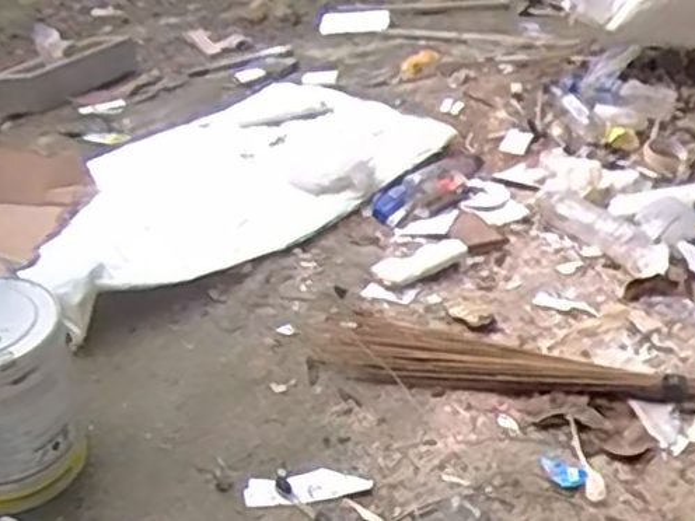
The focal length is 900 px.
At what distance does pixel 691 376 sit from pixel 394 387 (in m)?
0.391

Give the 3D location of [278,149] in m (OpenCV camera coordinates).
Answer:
(-0.139, -0.223, 1.799)

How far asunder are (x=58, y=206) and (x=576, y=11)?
3.827 ft

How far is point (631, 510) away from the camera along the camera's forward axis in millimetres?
988

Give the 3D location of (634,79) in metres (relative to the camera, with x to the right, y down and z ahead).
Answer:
(0.613, -0.388, 1.940)

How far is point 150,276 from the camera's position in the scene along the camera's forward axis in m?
1.408

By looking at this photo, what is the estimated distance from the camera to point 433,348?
4.082 feet

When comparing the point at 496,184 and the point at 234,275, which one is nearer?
the point at 234,275

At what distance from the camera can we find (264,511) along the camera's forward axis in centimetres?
102.0

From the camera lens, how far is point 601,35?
2060mm

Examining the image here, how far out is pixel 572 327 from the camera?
1.312m

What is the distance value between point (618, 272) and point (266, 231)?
22.89 inches

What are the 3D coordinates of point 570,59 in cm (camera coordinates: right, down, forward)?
(49.7, -44.8, 201.6)

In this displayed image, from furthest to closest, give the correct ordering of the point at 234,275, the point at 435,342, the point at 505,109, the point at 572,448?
the point at 505,109 → the point at 234,275 → the point at 435,342 → the point at 572,448

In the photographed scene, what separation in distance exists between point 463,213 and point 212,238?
439mm

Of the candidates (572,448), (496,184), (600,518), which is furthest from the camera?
(496,184)

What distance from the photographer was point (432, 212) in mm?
1616

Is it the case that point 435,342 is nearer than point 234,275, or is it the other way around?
point 435,342

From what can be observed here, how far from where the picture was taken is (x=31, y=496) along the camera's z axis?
1.033 metres

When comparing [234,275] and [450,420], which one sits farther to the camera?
[234,275]

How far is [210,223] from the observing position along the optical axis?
156.0 centimetres

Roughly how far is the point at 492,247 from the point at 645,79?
2.313 ft

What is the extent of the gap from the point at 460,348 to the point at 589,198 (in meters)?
0.473
